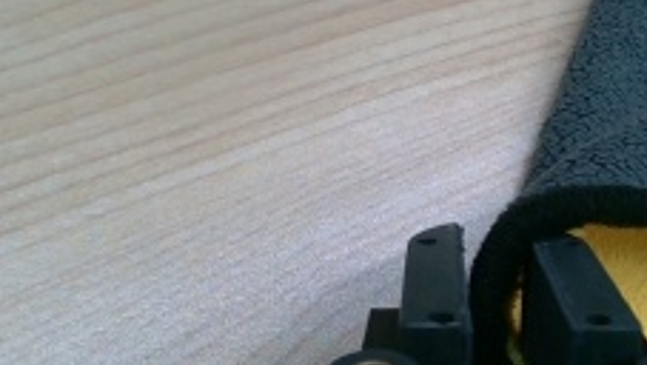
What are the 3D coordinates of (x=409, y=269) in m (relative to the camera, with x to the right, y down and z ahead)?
(0.012, 0.012, 0.086)

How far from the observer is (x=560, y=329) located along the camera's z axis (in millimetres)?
73

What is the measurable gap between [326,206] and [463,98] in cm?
4.4

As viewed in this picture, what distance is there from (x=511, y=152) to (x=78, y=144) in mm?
89

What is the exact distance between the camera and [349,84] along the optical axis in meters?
0.144

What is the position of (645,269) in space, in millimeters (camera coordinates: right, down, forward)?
(61, 16, 108)

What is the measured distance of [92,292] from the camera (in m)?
0.115

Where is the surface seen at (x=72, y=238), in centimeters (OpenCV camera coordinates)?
(-4.4, 1.0, 12.0)

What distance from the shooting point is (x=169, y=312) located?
0.374 feet

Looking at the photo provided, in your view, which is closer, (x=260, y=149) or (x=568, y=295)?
(x=568, y=295)

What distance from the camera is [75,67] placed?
142 mm

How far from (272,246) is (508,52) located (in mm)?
79

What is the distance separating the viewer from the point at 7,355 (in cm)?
11.0

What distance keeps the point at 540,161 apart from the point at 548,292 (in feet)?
0.191

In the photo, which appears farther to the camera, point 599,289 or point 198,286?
point 198,286

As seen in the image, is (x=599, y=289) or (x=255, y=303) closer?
(x=599, y=289)

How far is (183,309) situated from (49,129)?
47 millimetres

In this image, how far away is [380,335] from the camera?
0.270ft

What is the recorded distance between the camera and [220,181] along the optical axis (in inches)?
5.03

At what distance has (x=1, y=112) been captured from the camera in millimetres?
135

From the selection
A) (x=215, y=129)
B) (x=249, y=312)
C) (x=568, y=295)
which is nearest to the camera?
(x=568, y=295)

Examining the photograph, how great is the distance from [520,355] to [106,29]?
4.44 inches

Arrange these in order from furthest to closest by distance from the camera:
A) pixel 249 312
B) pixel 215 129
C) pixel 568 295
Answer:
1. pixel 215 129
2. pixel 249 312
3. pixel 568 295
